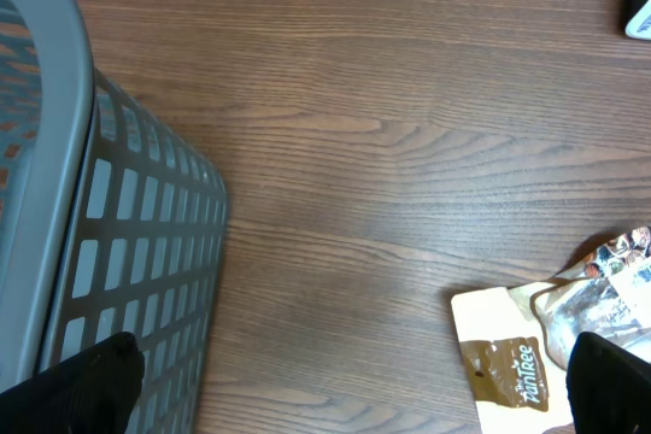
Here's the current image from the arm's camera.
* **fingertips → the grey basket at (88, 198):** 129 millimetres
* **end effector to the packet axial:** 198 millimetres
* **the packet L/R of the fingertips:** Right
